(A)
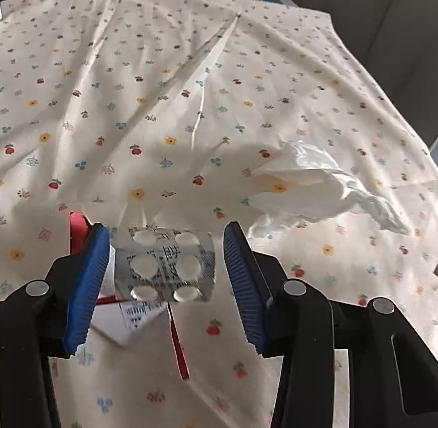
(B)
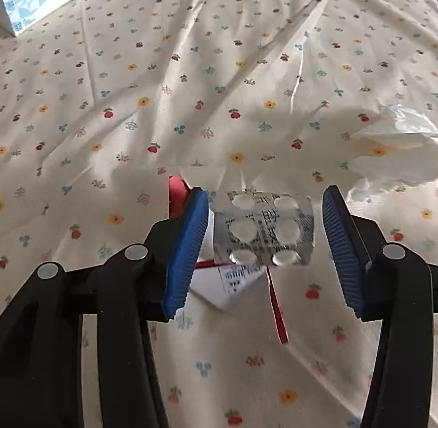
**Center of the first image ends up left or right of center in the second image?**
right

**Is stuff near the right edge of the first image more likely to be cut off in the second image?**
yes

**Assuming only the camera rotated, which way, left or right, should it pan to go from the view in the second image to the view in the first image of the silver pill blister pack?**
right

